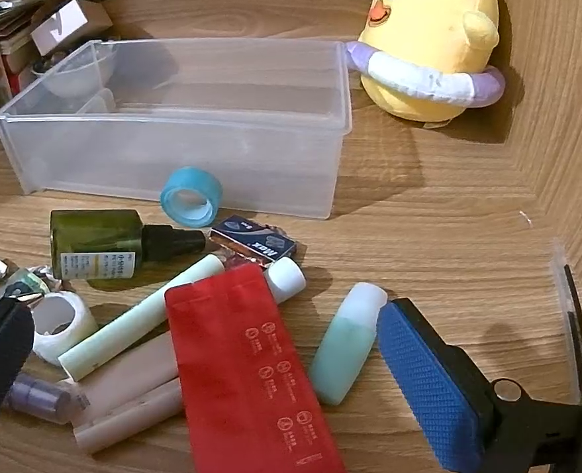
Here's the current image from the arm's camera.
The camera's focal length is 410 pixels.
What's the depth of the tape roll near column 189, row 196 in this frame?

10.2 inches

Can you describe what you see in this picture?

I see a cluttered tabletop with a clear plastic bin, a yellow plush toy, rolls of tape, a dark green bottle, a red item and several pale tubes.

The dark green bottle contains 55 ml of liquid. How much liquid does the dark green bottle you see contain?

The dark green bottle contains 55 ml of liquid.

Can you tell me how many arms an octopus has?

An octopus has eight arms.

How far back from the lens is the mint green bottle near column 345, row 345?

7.7 inches

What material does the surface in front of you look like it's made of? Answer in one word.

Wood

